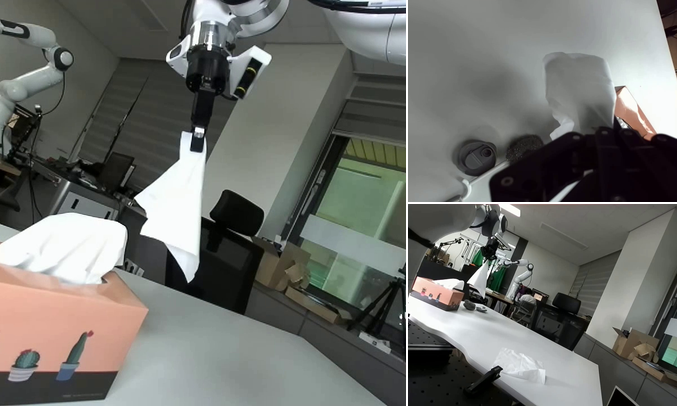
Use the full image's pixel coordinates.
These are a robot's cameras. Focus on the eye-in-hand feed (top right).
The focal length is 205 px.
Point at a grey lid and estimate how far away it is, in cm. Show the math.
Location: (477, 157)
Opposite edges: (475, 175), (479, 140)
Apparent size = √((479 - 475)² + (175 - 140)²) = 35 px
Physical size ≈ 8.6 cm
Distance = focal length · physical size / apparent size = 205 · 8.6 / 35 = 50.4 cm
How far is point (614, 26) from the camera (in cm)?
54.1
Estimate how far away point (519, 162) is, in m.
0.10
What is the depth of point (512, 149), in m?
0.47
